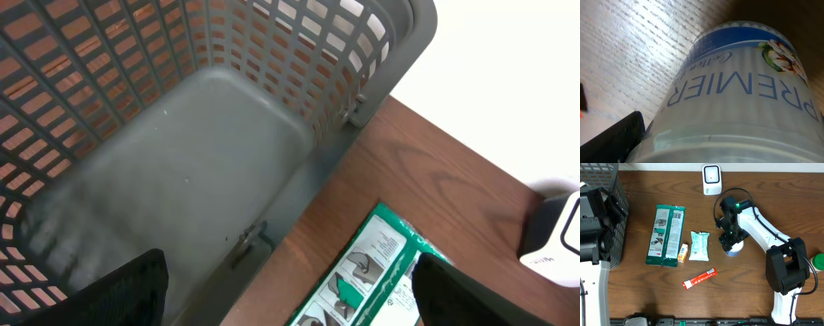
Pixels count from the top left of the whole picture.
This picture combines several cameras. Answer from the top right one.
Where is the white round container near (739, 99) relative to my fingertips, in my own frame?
right by 3 millimeters, up by 32 millimeters, back by 20 millimeters

